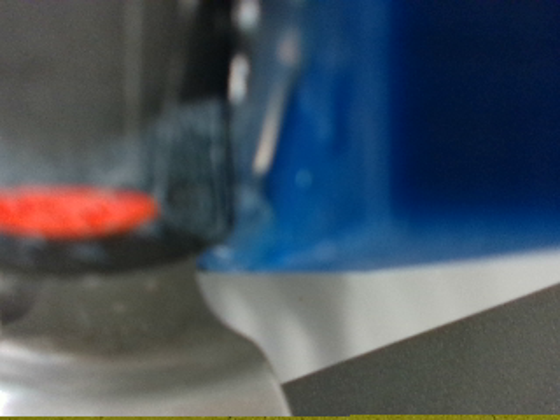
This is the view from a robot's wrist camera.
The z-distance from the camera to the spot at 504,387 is 0.254 metres.
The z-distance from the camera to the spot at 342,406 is 0.280 metres.
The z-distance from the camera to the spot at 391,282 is 0.101 metres.
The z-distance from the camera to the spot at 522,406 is 0.244 metres.
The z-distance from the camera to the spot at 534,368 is 0.253 metres.
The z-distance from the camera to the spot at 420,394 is 0.268 metres.
